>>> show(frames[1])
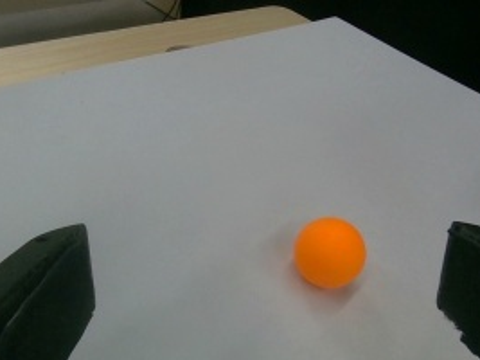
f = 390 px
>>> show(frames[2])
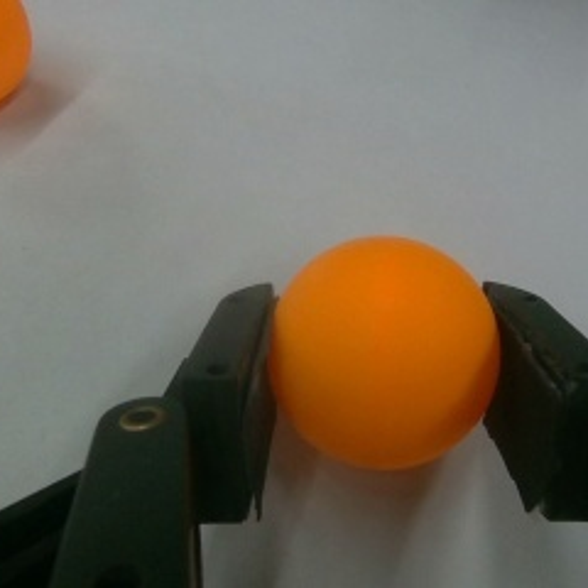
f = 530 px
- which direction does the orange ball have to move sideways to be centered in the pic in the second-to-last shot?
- left
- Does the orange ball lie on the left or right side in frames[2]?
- right
